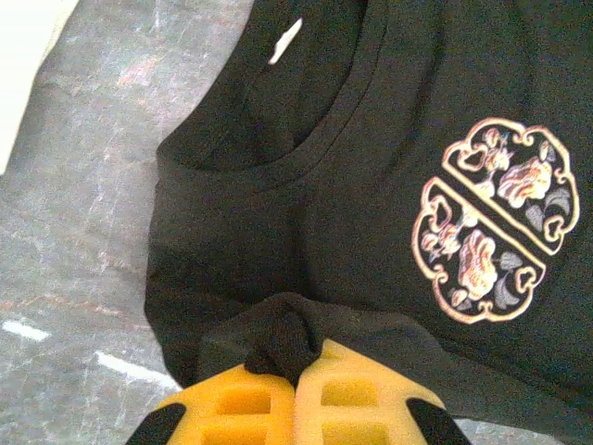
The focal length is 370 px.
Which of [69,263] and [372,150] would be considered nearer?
[69,263]

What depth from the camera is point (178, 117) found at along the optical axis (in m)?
0.201

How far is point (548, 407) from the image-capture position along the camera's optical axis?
0.253 metres

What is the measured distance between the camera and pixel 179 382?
0.204 m

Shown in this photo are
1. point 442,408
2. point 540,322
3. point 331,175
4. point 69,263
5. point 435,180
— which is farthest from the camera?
point 540,322

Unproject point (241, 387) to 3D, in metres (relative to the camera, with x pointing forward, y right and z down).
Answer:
(0.070, -0.010, 0.032)

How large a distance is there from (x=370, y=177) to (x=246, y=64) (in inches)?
4.01

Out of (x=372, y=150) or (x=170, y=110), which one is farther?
(x=372, y=150)

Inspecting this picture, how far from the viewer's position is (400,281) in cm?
25.1

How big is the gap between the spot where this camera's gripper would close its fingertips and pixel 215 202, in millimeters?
132

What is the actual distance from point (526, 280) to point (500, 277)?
26 mm

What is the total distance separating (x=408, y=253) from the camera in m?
0.250

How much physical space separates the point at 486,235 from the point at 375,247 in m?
0.091

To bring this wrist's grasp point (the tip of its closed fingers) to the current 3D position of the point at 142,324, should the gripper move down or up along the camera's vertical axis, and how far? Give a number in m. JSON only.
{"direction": "down", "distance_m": 0.023}

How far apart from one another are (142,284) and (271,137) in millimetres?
112

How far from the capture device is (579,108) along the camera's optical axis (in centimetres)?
27.8

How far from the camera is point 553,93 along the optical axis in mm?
269

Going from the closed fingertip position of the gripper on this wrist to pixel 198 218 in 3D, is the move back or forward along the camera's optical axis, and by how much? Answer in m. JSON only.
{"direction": "forward", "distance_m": 0.113}

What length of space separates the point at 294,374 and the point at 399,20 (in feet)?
0.760

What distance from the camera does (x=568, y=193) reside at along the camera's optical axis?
0.284 meters

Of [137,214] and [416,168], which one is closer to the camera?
[137,214]

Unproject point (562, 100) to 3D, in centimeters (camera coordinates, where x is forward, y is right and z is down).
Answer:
(27.3, 20.5, -9.3)

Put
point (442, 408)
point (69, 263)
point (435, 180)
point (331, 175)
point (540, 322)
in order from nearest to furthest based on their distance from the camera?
point (442, 408), point (69, 263), point (331, 175), point (435, 180), point (540, 322)

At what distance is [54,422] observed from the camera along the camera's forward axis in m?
0.201

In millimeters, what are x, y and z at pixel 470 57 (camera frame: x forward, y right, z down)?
(246, 122, -113)

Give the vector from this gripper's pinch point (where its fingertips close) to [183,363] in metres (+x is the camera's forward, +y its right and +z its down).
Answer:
(0.106, -0.061, 0.043)

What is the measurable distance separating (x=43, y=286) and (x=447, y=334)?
0.262 meters
